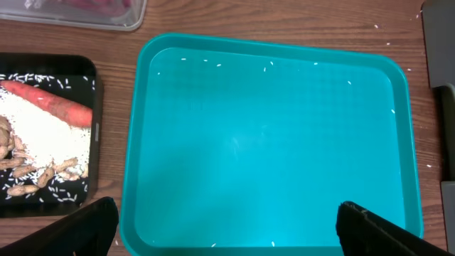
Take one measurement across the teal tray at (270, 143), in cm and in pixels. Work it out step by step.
True size ≈ 41.1 cm
Edge pixels: (127, 144), (414, 144)
Apparent size = 414 - 127 = 287 px
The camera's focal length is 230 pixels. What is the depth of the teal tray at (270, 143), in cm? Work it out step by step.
Depth = focal length × true size / apparent size = 230 × 41.1 / 287 = 32.9 cm
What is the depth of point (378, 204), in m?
0.337
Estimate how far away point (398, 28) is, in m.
0.400
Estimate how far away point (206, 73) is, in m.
0.337
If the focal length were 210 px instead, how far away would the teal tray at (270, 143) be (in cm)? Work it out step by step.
Depth = focal length × true size / apparent size = 210 × 41.1 / 287 = 30.1 cm
